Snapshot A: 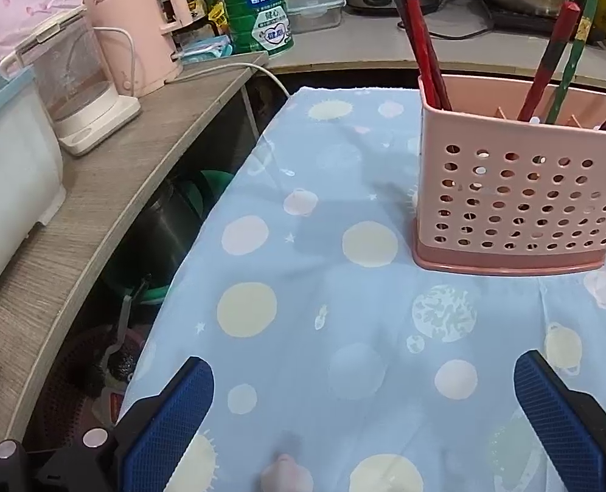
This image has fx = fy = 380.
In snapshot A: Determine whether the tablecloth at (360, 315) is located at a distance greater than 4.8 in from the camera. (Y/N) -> Y
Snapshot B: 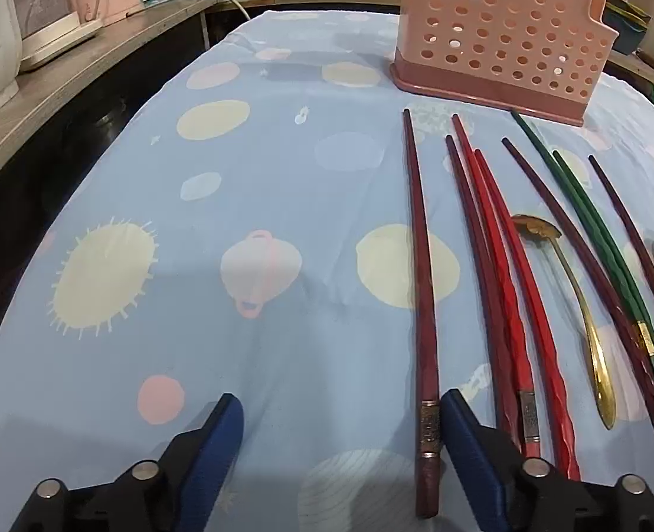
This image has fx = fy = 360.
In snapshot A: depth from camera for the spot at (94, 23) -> About 19.6 in from the camera.
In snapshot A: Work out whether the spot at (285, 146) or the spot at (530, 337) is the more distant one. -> The spot at (285, 146), I'd say.
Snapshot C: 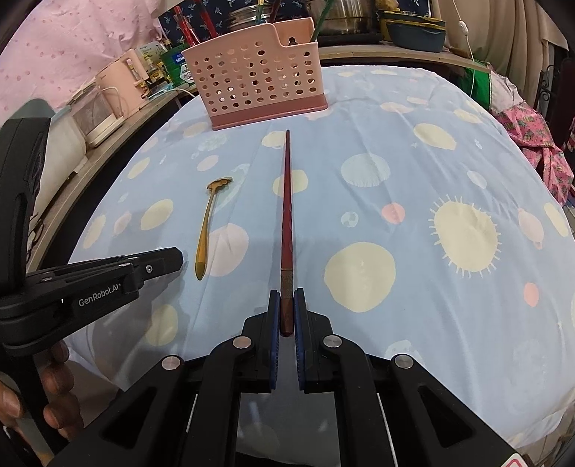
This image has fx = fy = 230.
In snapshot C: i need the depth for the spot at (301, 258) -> It's 6.2 in away.
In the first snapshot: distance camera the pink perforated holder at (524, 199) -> Roughly 8.7 in.
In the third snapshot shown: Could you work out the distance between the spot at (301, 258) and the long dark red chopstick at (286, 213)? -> Around 1.5 in.
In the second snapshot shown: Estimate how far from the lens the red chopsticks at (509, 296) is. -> 5.5 in.
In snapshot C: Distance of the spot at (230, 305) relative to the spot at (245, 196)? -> Approximately 4.1 in.
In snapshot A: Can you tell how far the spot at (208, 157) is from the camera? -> About 30.9 in.
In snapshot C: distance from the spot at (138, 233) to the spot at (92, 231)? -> Best guess: 5.7 in.
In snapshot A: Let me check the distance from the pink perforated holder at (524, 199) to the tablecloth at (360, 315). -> ~5.9 in
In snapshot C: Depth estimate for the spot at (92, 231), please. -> About 10.4 in from the camera.
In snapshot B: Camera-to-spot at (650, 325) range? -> Around 5.0 in.
